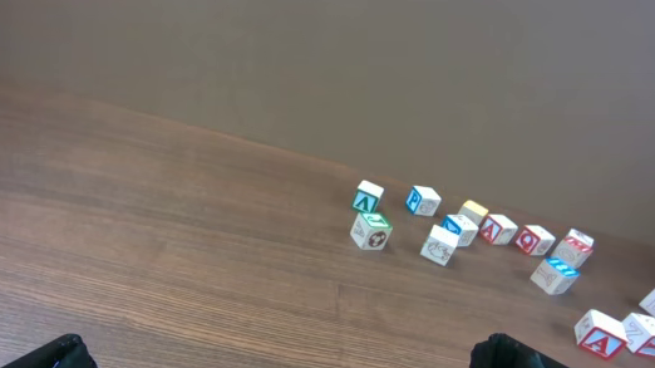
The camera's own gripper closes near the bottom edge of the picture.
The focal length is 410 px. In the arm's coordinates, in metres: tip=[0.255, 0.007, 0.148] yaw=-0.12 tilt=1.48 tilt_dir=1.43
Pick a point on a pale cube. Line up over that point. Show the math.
Pale cube: pixel (601, 335)
Going straight down, the gripper lands: below the picture
Gap right in the picture ≈ 0.347 m
Gap up in the picture ≈ 0.206 m
Picture right, in the arm's axes = (cos(yaw), sin(yaw)) = (cos(-0.12), sin(-0.12)) = (0.993, -0.120)
Picture up, in the arm's axes = (-sin(yaw), cos(yaw)) = (0.120, 0.993)
Move = gap right * picture right + gap up * picture up = 0.347 * (0.993, -0.120) + 0.206 * (0.120, 0.993) = (0.369, 0.163) m
Target = tip + move = (0.255, 0.007) + (0.369, 0.163) = (0.624, 0.170) m
Length of the move = sqrt(0.369^2 + 0.163^2) = 0.403 m
Lined up before moving (within 0.02 m)? 0.403 >= 0.02, so no
